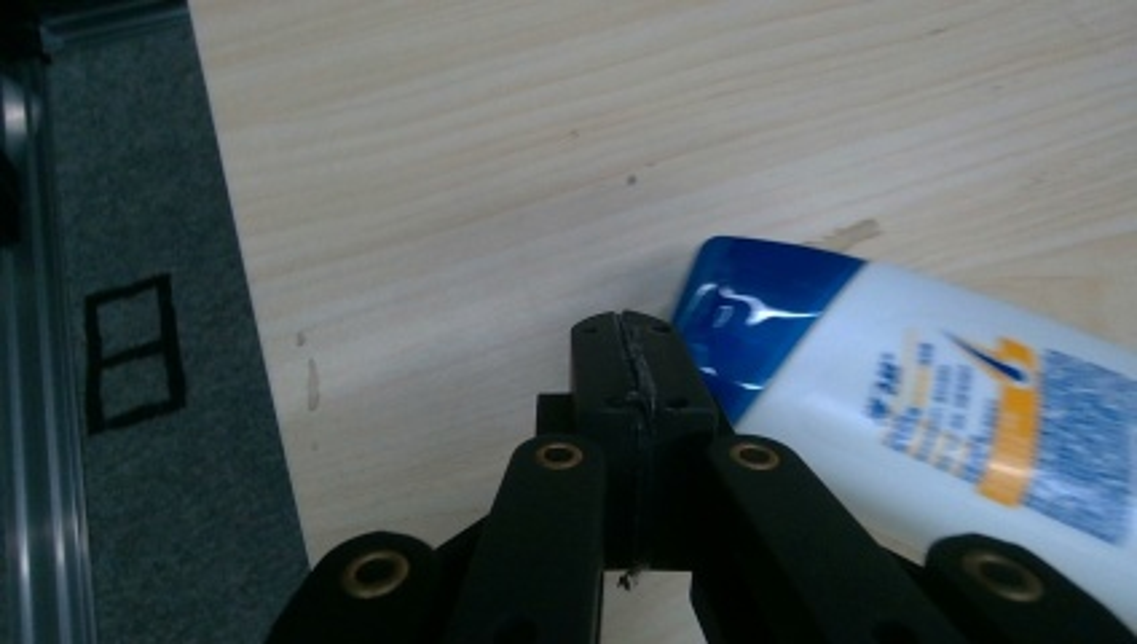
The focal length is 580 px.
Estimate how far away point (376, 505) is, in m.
0.139
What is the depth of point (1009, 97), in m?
0.181
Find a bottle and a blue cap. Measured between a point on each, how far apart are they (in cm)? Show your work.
Bottle: at (950, 403), depth ≈ 11.4 cm
Blue cap: at (762, 285), depth ≈ 12.8 cm
Gap in the image plane ≈ 4.0 cm
Depth gap = 12.8 − 11.4 = 1.4 cm
Straight-line distance = √(gap in the image plane² + depth gap²) = √(4.0² + 1.4²) = 4.2 cm
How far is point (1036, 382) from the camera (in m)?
0.115
